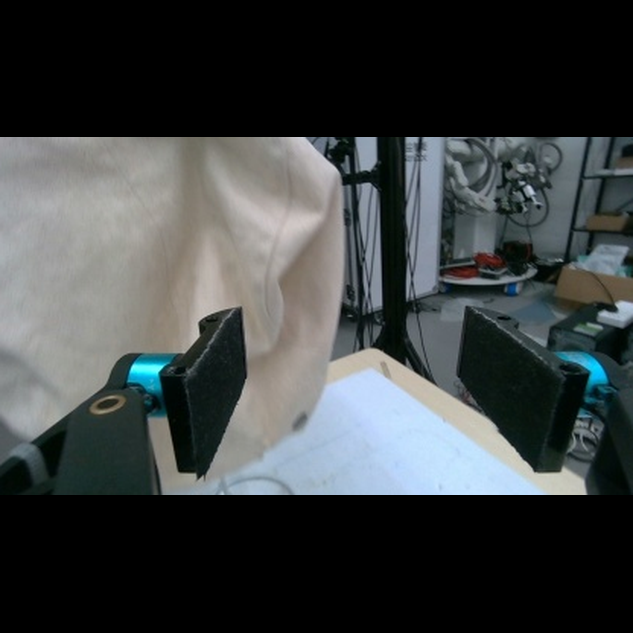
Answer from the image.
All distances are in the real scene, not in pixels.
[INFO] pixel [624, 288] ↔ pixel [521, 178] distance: 1.1 metres
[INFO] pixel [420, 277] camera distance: 2.5 metres
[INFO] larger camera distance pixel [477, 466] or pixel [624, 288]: pixel [624, 288]
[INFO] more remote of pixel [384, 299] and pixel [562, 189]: pixel [562, 189]
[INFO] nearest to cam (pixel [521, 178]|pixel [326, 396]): pixel [326, 396]
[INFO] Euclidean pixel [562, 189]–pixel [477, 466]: 3.2 metres
